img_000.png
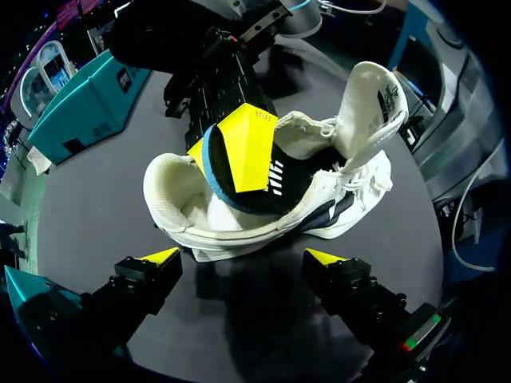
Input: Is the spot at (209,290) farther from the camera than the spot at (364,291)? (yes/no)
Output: yes
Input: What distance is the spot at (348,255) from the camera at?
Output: 17.7 centimeters
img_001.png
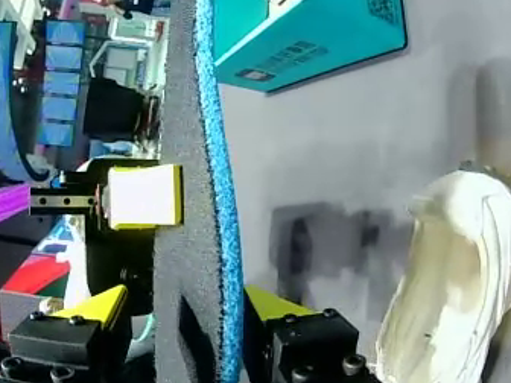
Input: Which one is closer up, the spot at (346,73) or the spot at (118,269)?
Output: the spot at (118,269)
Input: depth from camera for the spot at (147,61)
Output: 702.4 centimeters
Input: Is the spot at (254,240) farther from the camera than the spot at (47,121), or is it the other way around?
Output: the spot at (47,121)
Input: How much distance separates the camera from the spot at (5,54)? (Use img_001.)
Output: 509.4 centimeters
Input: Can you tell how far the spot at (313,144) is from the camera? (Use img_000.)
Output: 13.6 centimeters
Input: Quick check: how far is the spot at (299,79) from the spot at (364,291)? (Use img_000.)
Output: 42.3 centimeters
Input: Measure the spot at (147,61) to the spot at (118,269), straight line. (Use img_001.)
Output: 791.8 centimeters
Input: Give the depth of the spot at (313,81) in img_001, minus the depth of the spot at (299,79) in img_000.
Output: 15.1 centimeters
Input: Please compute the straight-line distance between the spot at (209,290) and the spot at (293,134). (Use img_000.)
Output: 17.8 centimeters
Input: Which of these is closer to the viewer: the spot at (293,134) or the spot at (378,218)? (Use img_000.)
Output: the spot at (293,134)
